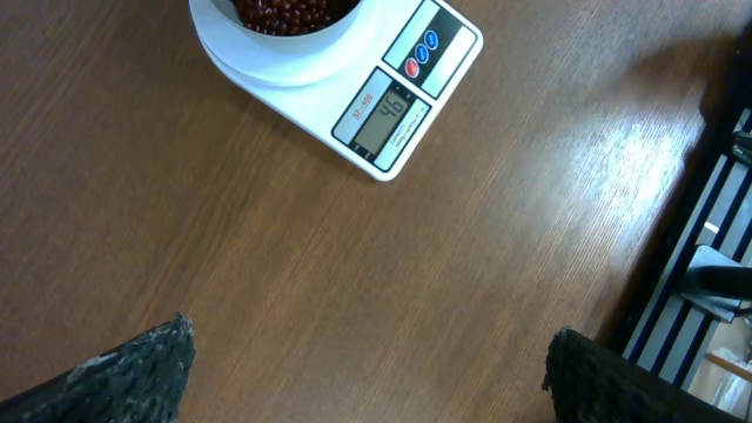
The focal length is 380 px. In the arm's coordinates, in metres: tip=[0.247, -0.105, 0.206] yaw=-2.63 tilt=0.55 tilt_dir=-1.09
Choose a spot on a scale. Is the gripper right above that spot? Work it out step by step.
Scale: pixel (358, 80)
Spot straight below the gripper: (369, 278)
Gap right in the image ≈ -0.010 m
Gap up in the image ≈ 0.157 m
Image right, in the arm's axes = (cos(yaw), sin(yaw)) = (cos(-2.63), sin(-2.63)) = (-0.872, -0.490)
Image up, in the arm's axes = (-sin(yaw), cos(yaw)) = (0.490, -0.872)
Move = gap right × image right + gap up × image up = -0.010 × (-0.872, -0.490) + 0.157 × (0.490, -0.872) = (0.086, -0.132) m
Target = tip + move = (0.247, -0.105) + (0.086, -0.132) = (0.333, -0.237) m
Length of the move = √(0.086² + (-0.132)²) = 0.158 m
Lined up (within 0.02 m)? 0.158 ≥ 0.02, so no
